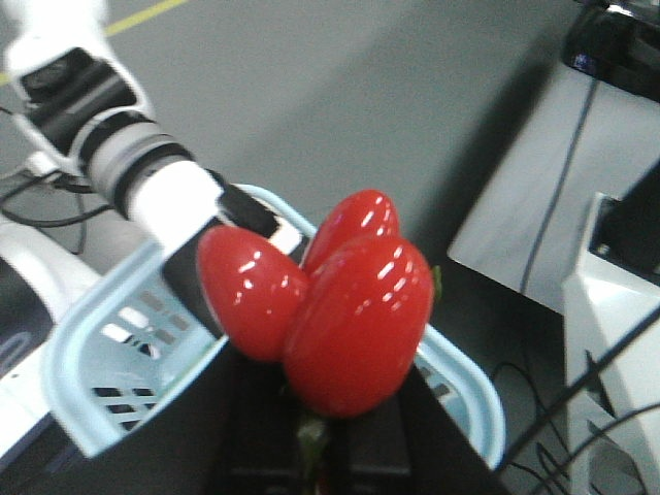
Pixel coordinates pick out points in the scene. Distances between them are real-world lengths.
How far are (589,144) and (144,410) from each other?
678 millimetres

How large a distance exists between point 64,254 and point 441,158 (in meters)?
1.231

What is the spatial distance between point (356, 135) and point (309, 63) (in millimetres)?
461

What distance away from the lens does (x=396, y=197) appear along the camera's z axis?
1576 mm

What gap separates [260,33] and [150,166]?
6.551 feet

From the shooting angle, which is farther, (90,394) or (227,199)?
(90,394)

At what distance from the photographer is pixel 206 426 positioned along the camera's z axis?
7.8cm

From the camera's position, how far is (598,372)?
10.86 inches

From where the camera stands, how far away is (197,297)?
0.283 meters

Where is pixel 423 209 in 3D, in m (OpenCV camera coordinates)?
(0.332, -0.048, 1.569)

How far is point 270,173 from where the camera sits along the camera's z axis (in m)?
1.590

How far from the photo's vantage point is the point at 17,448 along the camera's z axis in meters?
0.739

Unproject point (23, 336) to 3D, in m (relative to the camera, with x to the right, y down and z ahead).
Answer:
(-0.427, 0.163, 0.749)

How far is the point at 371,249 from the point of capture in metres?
0.085

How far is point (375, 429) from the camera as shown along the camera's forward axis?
0.083m

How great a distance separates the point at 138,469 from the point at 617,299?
1.499 feet

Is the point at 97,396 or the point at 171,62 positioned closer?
the point at 97,396

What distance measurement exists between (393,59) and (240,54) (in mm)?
634

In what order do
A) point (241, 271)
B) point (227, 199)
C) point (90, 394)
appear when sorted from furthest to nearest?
point (90, 394) → point (227, 199) → point (241, 271)

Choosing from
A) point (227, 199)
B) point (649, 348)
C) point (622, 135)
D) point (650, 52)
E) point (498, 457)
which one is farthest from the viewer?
point (622, 135)

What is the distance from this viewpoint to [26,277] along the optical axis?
29.81 inches

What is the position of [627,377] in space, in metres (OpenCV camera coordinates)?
(0.255, 0.125, 0.418)

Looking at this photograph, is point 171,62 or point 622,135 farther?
point 171,62
